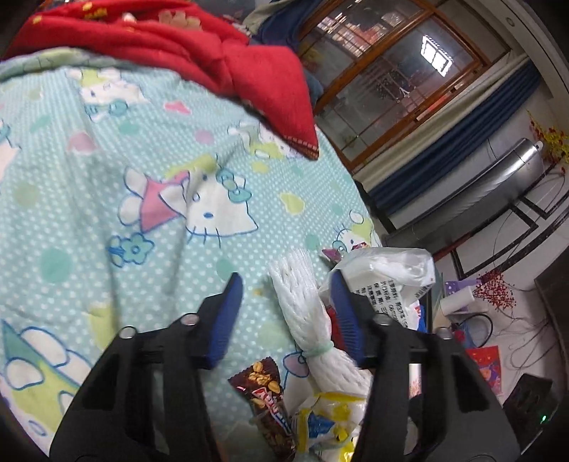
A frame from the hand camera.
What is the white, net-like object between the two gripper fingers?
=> A foam net sleeve
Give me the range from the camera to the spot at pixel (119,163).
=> I'd say 0.107 m.
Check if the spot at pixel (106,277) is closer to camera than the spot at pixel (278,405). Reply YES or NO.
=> YES
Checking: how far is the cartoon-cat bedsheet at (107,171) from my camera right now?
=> I'd estimate 0.098 m.
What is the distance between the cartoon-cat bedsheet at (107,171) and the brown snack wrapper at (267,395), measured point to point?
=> They're about 0.166 m apart.
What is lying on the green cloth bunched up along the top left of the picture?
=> The cloth bunched up along the top left is red, not green.
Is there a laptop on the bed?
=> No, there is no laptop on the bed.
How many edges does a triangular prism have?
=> Nine
